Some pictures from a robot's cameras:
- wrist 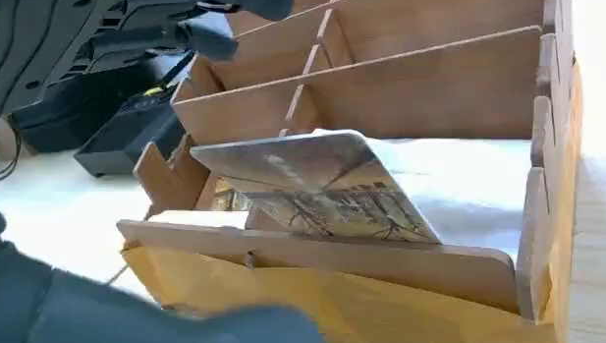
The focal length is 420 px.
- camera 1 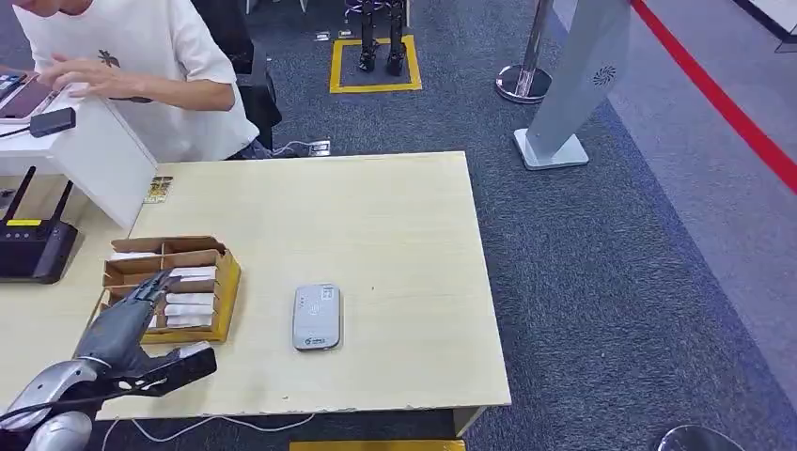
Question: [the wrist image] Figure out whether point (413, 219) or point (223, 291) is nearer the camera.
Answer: Point (413, 219)

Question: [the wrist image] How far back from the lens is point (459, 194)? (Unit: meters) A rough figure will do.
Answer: 0.15 meters

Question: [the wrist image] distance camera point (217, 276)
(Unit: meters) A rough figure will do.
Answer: 0.20 meters

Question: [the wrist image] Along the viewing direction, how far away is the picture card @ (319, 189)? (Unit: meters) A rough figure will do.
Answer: 0.12 meters

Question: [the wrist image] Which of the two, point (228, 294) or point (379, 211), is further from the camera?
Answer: Point (228, 294)

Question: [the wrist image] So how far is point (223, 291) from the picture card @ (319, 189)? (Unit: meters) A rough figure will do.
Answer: 0.11 meters

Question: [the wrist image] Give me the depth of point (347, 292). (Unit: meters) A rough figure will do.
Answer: 0.15 meters

